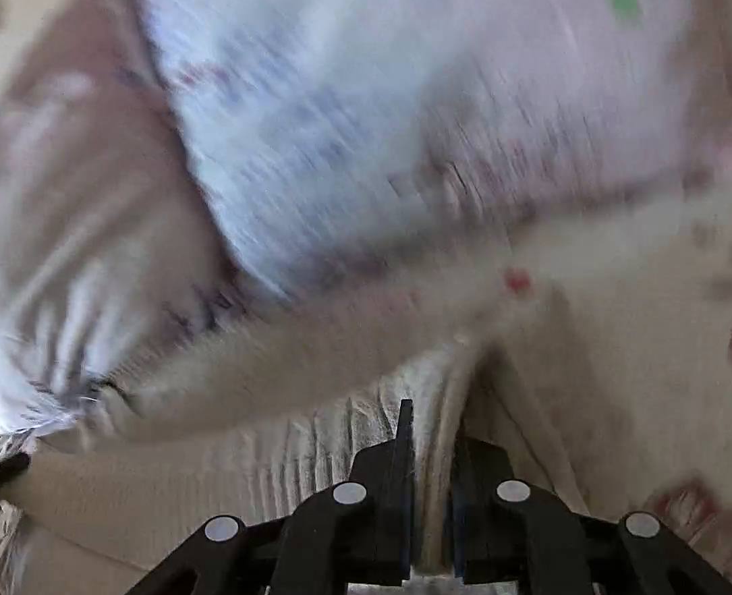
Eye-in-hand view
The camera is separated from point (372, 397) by 20.2 cm.
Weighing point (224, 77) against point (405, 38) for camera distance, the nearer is point (405, 38).
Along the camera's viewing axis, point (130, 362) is 31.0 cm out.
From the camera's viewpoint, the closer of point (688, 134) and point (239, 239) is point (688, 134).
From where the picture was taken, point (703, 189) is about 20.4 cm away.
